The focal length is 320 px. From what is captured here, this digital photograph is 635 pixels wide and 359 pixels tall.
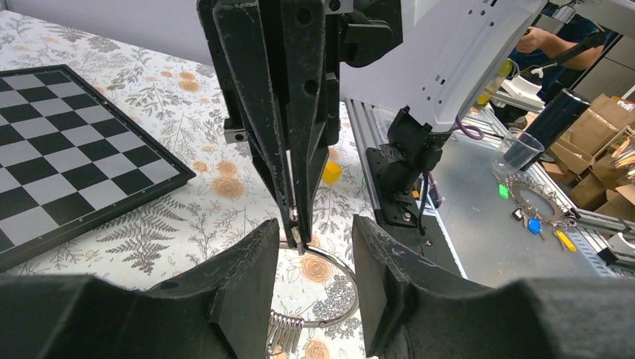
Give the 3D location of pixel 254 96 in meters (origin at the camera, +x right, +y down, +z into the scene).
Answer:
(-0.031, -0.042, 0.157)

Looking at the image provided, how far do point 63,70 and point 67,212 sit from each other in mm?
302

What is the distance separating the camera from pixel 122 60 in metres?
0.616

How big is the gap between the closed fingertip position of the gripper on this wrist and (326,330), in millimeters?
253

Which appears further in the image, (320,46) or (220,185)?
(220,185)

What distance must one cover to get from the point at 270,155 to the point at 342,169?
1.420 feet

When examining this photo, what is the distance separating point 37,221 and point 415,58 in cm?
76.4

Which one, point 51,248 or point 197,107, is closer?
point 51,248

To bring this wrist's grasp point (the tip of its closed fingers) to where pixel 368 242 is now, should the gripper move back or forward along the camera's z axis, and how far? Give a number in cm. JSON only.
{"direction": "back", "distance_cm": 4.2}

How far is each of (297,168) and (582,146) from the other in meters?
3.932

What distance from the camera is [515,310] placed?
0.031 m

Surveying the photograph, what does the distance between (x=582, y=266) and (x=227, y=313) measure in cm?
77.1

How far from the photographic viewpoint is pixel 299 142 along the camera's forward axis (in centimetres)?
16.3

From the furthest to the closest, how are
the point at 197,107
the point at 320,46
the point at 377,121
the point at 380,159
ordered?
1. the point at 377,121
2. the point at 380,159
3. the point at 197,107
4. the point at 320,46

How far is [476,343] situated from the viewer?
38 millimetres

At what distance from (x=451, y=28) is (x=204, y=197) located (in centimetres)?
66.0

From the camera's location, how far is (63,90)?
471mm

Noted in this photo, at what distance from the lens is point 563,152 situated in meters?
3.103

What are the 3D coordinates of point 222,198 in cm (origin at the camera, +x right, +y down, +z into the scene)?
(-13.4, 2.2, 44.7)

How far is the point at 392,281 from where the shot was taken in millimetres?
75

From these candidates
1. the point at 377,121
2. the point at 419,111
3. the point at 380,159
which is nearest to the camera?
the point at 419,111

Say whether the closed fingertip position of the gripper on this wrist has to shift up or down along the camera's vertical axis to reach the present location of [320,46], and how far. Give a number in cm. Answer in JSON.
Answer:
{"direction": "up", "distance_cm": 8.3}

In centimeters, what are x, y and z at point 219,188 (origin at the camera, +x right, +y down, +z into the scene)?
(-14.2, 0.7, 45.9)

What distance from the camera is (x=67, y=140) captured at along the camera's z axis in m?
0.405

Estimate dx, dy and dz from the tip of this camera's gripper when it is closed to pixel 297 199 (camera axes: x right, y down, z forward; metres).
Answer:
(-0.009, -0.010, 0.016)

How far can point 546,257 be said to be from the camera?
1.948ft

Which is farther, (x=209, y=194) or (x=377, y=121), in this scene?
(x=377, y=121)
